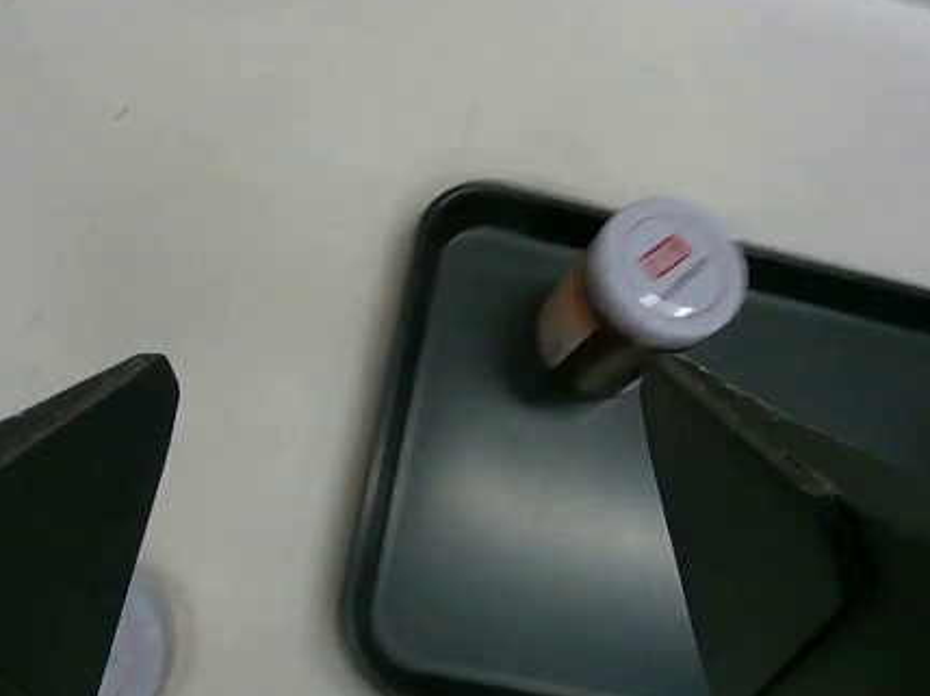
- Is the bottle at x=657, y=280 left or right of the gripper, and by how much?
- Lining my fingers up with the bottle at x=657, y=280 takes a sideways move of 9.3cm to the right.
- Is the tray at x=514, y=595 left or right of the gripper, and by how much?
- Lining my fingers up with the tray at x=514, y=595 takes a sideways move of 4.1cm to the right.
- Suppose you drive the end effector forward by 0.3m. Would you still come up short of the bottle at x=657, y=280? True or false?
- False
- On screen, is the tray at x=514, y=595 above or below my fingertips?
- In the photo, the tray at x=514, y=595 is below the fingertips.
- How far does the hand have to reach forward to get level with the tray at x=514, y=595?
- Along the gripper's pointing direction, the tray at x=514, y=595 lies ahead of the fingertips by 4.7cm.
